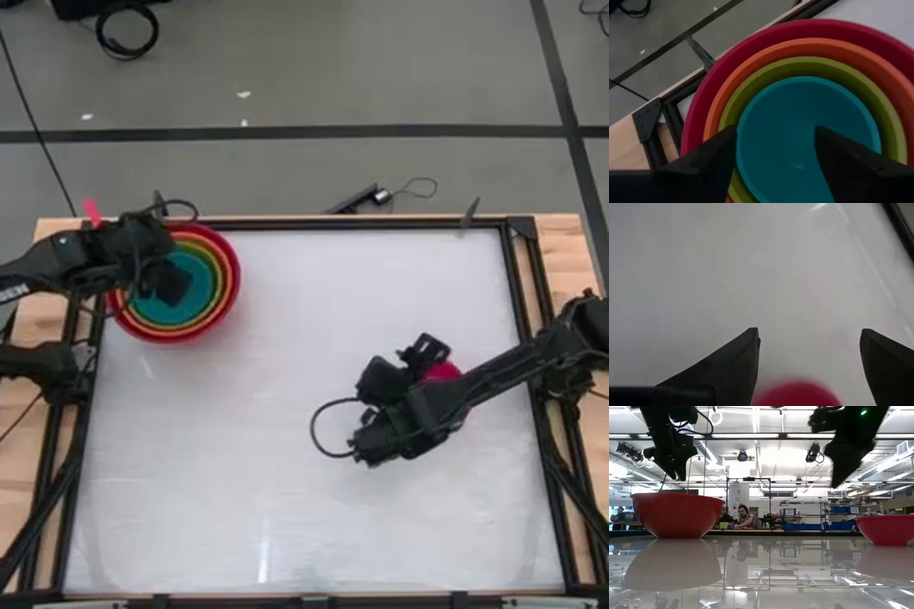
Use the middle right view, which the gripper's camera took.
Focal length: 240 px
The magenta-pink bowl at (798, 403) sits fifteen centimetres from the gripper's fingertips.
